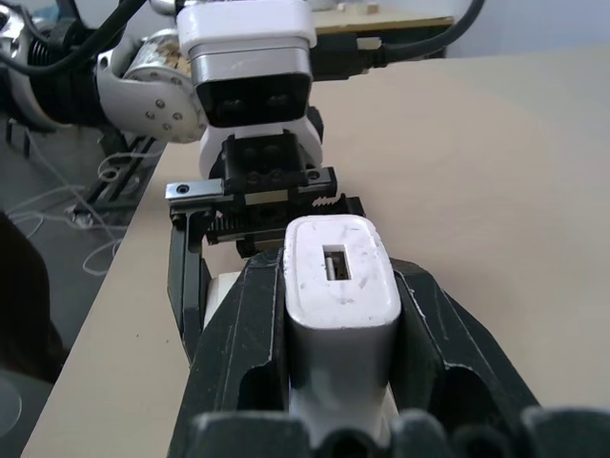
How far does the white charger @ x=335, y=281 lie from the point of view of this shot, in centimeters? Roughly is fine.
approximately 7 cm
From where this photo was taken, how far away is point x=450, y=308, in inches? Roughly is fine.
approximately 3 in
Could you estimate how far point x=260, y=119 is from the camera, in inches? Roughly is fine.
approximately 6 in
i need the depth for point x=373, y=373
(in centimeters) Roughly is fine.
approximately 7 cm
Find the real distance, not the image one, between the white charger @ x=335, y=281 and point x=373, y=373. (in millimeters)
approximately 19 mm
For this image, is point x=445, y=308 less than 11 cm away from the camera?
yes
